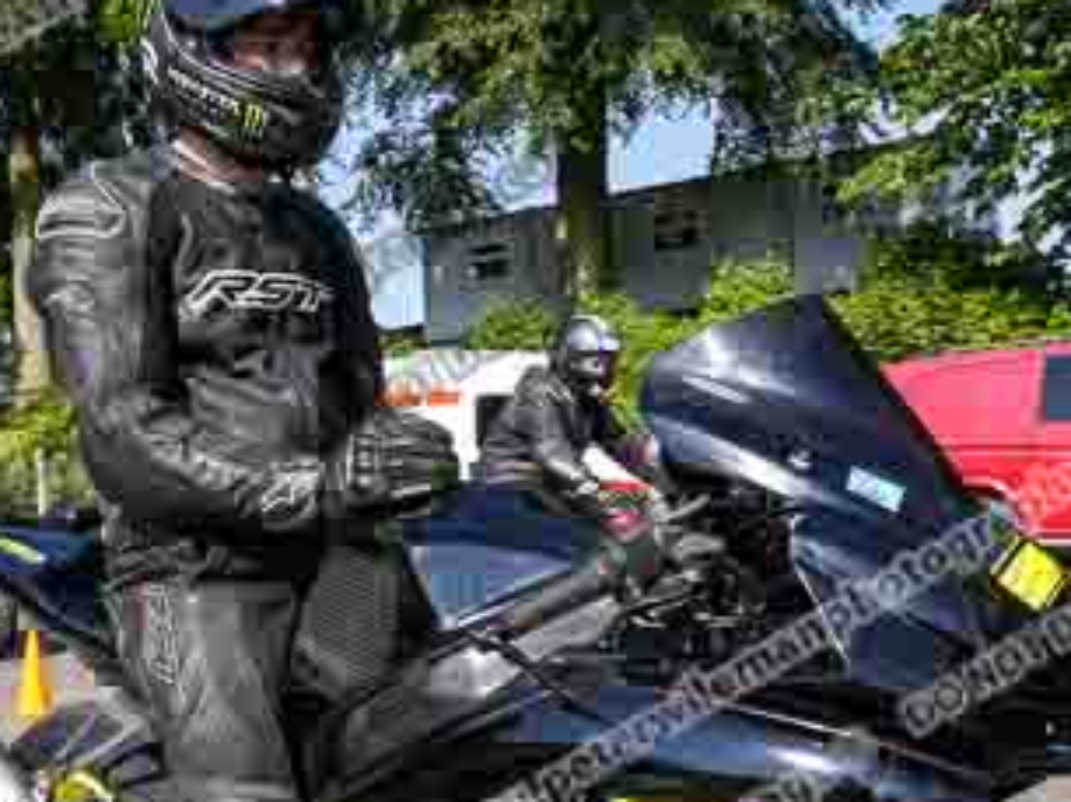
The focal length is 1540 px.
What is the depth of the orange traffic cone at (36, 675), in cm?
652.3
